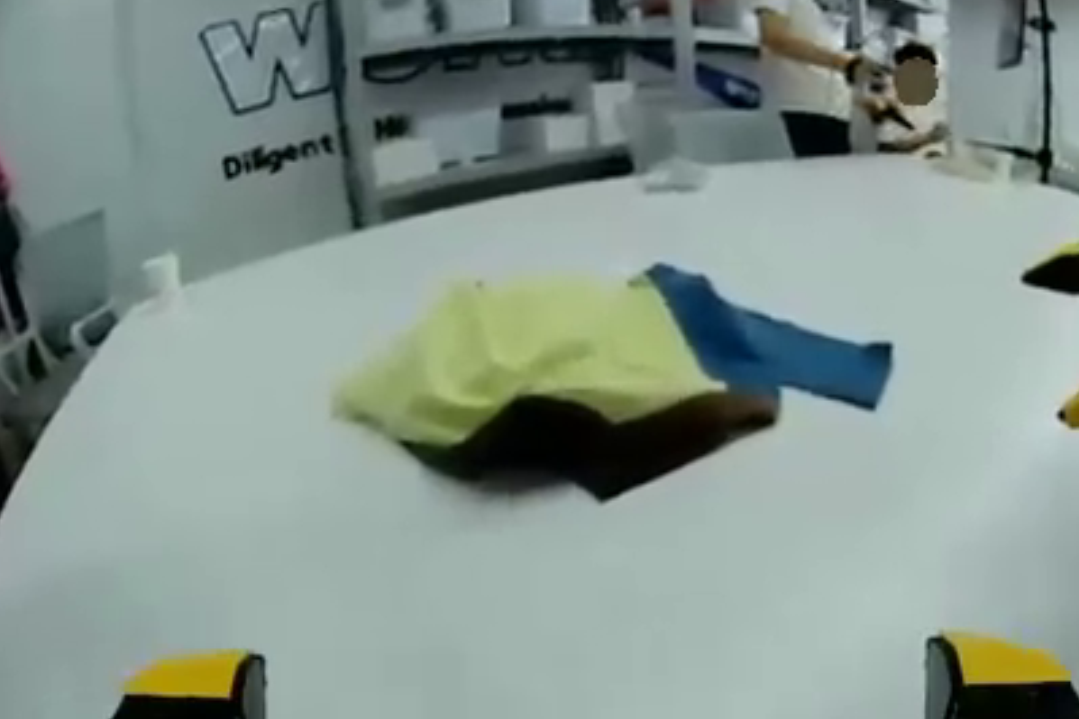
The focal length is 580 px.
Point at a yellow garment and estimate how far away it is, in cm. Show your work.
Location: (585, 341)
Endpoints: (348, 377), (678, 335)
Apparent span = √((678 - 348)² + (377 - 335)²) = 333 px
Actual span ≈ 24.9 cm
Depth = focal length · actual span / apparent span = 580 · 24.9 / 333 = 43.4 cm
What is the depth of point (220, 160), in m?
1.978
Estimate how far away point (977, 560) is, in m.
0.226
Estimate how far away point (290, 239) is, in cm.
229.0
